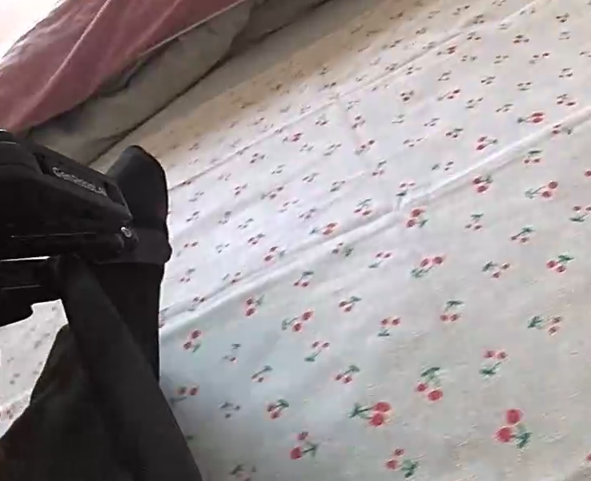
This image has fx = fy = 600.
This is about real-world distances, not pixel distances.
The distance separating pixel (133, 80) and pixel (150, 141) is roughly twelve centimetres.
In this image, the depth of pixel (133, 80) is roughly eighty-two centimetres.
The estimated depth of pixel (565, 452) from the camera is twenty centimetres.
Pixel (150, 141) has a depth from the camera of seventy-seven centimetres.
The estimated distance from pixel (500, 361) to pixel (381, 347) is seven centimetres.
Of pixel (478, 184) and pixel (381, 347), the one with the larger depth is pixel (478, 184).
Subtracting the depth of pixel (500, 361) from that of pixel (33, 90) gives fifty-seven centimetres.
